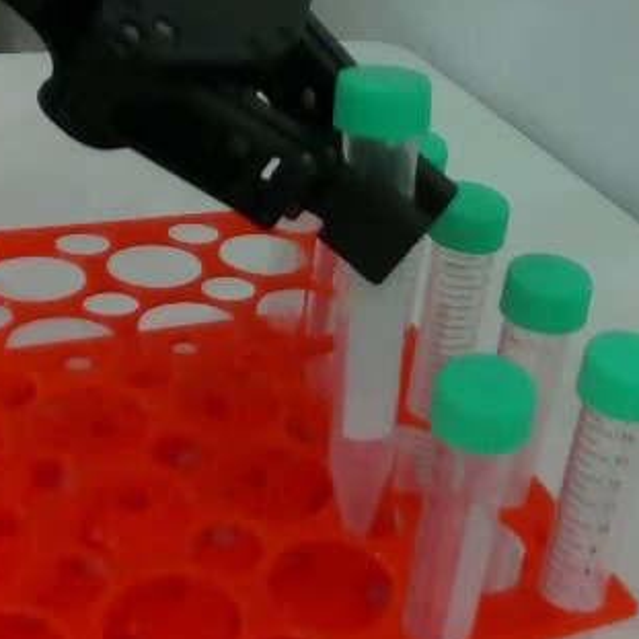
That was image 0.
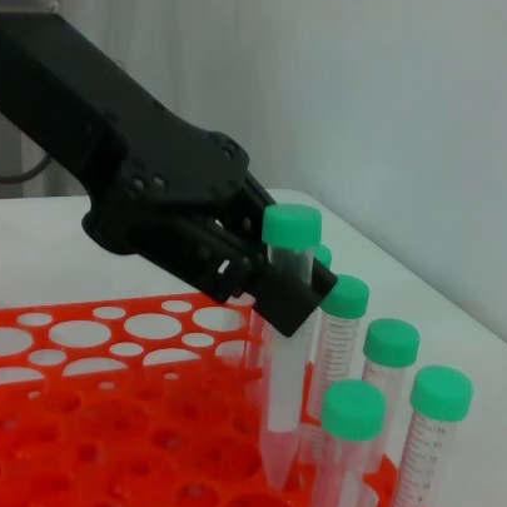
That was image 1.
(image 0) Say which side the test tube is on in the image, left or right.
Right.

